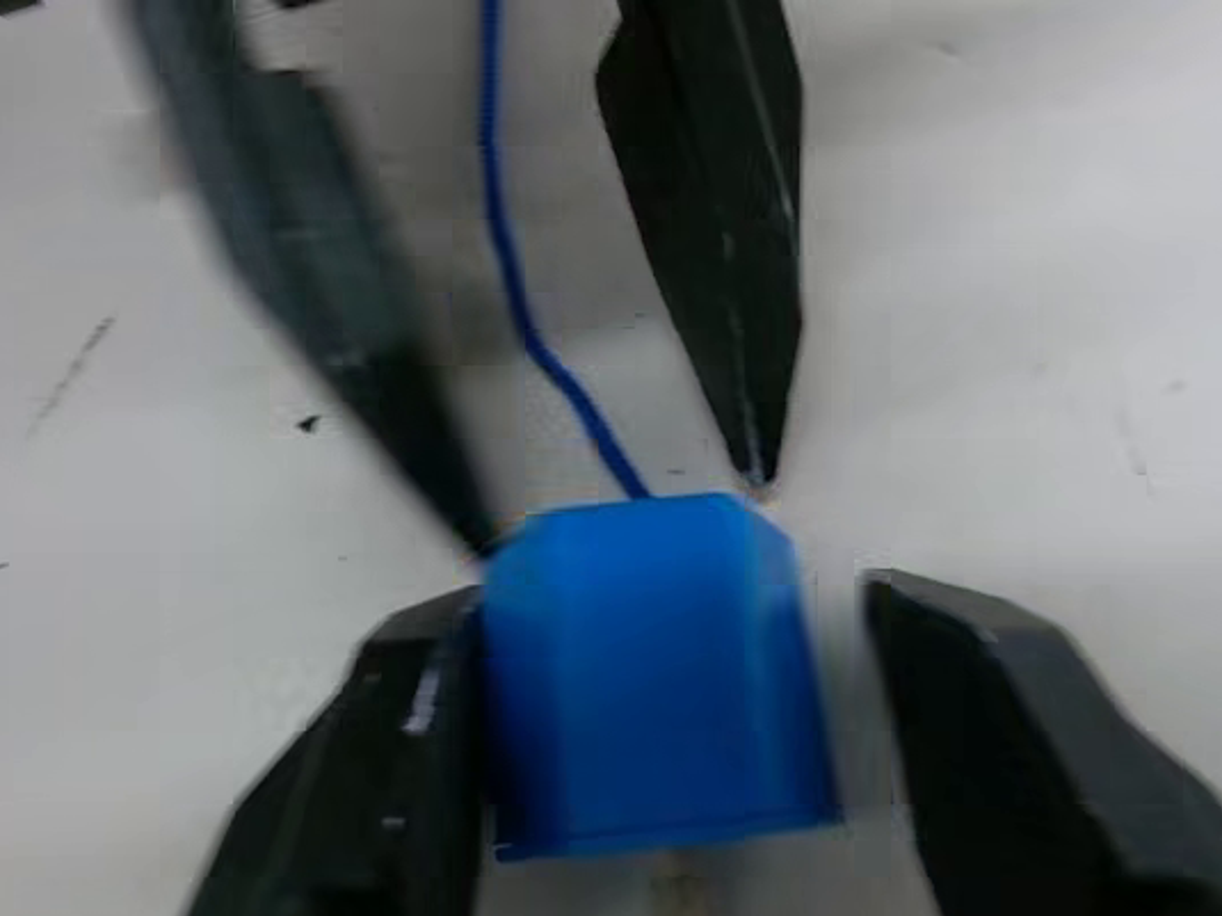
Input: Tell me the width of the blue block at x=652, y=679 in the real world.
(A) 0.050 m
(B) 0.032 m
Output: B
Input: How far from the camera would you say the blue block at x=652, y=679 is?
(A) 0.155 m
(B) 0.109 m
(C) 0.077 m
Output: C
